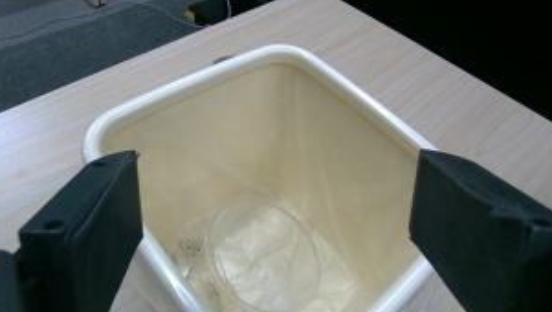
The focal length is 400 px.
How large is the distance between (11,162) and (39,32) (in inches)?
55.44

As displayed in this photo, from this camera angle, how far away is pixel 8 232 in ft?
0.993

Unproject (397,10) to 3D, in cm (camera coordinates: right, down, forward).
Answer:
(33.3, -40.5, 111.9)

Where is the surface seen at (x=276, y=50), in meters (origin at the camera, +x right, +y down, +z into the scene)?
(0.000, -0.067, 0.253)

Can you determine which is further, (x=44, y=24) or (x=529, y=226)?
(x=44, y=24)

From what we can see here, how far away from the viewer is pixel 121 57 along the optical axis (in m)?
1.448

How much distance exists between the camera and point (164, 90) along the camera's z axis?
21.2 cm

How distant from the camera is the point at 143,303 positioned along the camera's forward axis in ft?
0.944

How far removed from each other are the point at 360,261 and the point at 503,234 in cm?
24.3

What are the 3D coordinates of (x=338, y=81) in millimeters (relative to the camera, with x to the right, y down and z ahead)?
(38, -45, 246)

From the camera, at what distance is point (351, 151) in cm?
26.6

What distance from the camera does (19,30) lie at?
146.1cm

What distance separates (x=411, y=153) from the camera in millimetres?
229

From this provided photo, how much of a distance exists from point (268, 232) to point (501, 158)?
0.282 m

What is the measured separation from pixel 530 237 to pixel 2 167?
393mm

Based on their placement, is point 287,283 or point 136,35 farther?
point 136,35

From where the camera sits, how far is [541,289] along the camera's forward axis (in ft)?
0.232

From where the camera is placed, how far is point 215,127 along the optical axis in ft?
0.856

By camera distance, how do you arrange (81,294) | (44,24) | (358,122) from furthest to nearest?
1. (44,24)
2. (358,122)
3. (81,294)

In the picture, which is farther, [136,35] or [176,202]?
[136,35]

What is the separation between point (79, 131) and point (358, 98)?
277 mm

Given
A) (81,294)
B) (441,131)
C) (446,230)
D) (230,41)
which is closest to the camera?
(81,294)

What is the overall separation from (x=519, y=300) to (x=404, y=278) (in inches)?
4.17
